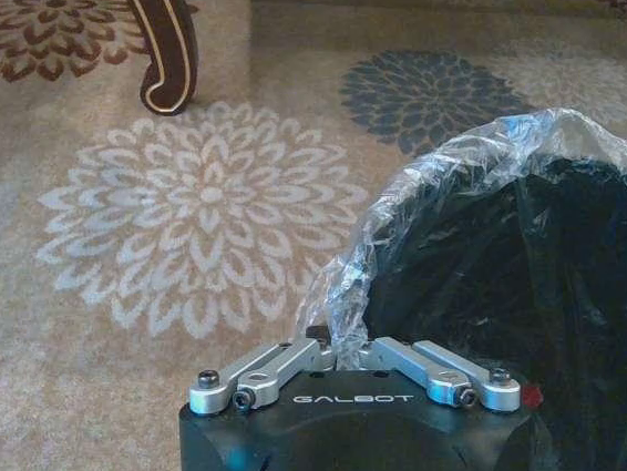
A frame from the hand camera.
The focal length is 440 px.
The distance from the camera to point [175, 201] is 62.8 cm.
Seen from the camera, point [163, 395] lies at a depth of 46.0 cm.
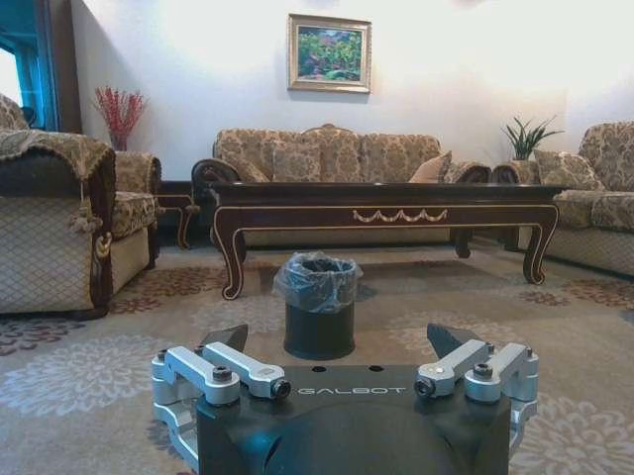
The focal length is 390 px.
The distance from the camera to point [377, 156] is 356.2 cm.
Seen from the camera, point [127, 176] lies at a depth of 212.9 cm.
